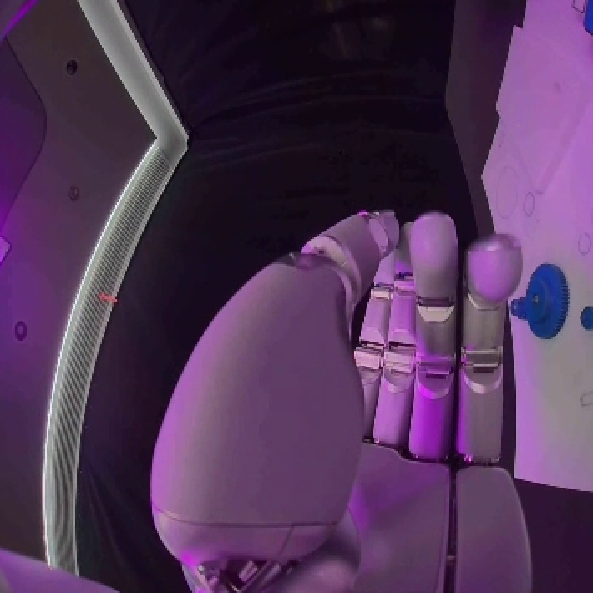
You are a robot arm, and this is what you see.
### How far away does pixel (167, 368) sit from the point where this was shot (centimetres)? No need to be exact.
Looks like 100 centimetres.

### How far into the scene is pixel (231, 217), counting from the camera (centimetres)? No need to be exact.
Looks like 115 centimetres.

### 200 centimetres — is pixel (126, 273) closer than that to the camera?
yes

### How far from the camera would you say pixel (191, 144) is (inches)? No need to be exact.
Depth: 70 inches.

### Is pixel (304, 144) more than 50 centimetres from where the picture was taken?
yes

